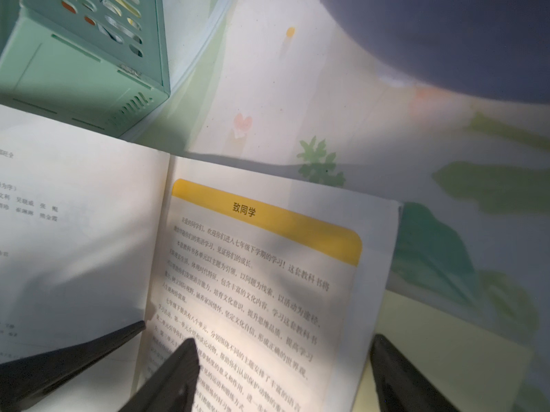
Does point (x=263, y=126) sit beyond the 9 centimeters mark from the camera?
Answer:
Yep.
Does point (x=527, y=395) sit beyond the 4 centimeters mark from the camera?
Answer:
Yep.
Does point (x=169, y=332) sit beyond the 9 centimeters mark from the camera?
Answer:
Yep.
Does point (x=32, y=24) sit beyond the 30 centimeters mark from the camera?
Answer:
Nope.
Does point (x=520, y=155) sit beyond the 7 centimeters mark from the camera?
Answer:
Yep.
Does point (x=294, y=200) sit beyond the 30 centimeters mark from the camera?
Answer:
Nope.
